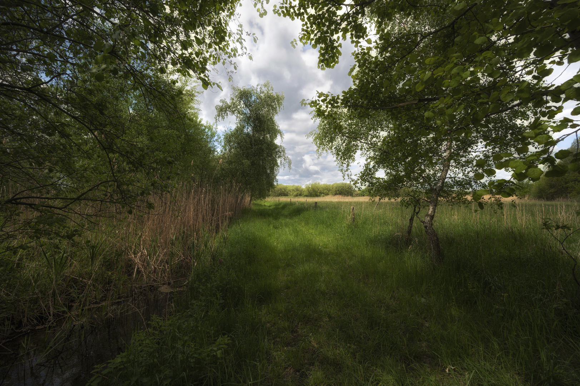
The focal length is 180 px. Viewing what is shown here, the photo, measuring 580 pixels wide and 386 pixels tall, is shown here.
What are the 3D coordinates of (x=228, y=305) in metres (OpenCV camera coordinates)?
(-1.00, 1.81, 2.93)

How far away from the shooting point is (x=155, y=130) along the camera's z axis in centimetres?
1144

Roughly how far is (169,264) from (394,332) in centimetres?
430

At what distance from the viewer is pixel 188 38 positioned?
8.98 ft

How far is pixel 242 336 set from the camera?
7.44 ft

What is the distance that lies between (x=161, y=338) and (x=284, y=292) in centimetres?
189

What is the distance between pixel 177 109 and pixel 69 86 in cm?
118

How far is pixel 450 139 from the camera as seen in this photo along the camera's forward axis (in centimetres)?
319

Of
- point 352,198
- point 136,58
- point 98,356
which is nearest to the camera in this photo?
point 136,58

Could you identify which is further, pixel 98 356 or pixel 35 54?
pixel 98 356

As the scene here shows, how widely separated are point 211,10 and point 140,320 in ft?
17.5

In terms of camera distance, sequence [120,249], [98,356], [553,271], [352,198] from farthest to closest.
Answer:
[352,198], [120,249], [553,271], [98,356]

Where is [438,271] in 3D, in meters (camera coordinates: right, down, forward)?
(2.67, 1.42, 3.27)

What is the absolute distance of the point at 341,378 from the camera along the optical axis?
1.77 meters

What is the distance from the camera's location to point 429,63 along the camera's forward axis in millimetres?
1591

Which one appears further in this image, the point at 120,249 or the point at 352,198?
the point at 352,198

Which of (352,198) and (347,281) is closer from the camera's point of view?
(347,281)

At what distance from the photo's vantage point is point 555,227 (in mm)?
2326

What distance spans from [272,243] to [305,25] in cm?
559

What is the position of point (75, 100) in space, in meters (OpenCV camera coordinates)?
(-2.69, -1.16, 2.27)

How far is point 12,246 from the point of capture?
3.47m

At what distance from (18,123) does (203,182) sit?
14.4ft

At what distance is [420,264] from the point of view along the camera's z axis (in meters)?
3.59
